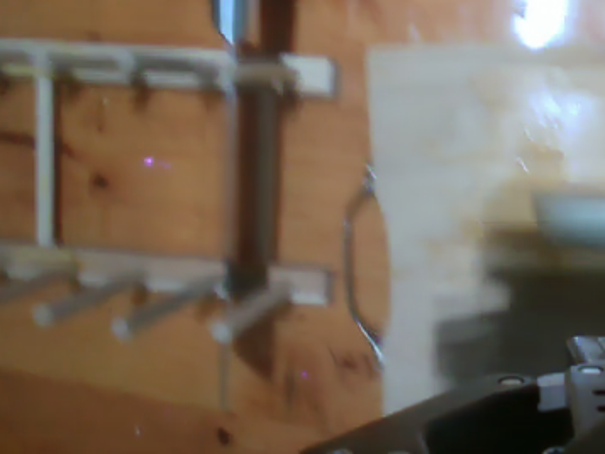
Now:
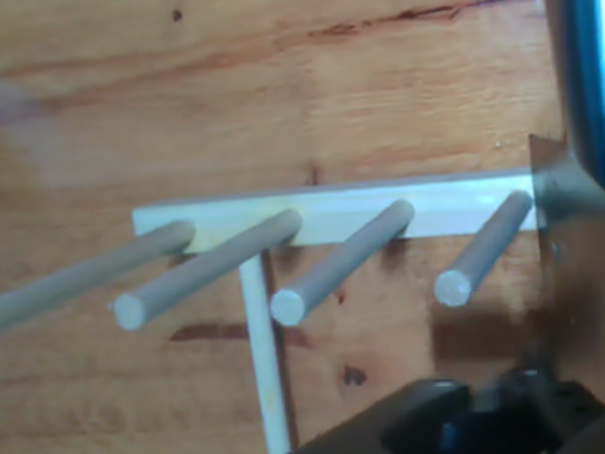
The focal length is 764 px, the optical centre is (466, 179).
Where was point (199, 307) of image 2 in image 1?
[0, 118]
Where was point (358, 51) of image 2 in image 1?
out of view
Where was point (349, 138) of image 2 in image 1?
[121, 20]
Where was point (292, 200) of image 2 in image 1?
[72, 49]
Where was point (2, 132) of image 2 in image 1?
out of view
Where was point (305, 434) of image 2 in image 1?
[60, 216]
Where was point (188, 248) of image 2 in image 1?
out of view
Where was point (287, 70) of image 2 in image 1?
out of view
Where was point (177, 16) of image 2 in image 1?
out of view
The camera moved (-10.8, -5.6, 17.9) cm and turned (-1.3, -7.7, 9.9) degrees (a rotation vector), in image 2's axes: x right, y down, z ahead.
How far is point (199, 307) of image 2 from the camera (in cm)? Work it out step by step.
Same point in image 1: (0, 118)
Lens distortion: small
Without the rotation = (0, 118) rotated by (1.3, 7.7, -9.9) degrees = (126, 173)
Disparity in y = 173 - 307 = -134 px
Pixels from centre = 173 - 179 = -6 px
Depth = (focal length × move down - pixels from centre × move ahead) / disparity = (764 × (-5.6) - (-6) × 17.9) / (-134) = (-4278.4 - (-107.4)) / (-134) = -4171 / (-134) = 31.1 cm
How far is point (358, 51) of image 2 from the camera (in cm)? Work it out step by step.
Same point in image 1: out of view, so can't triangulate
Estimated depth ≈ 28.2 cm
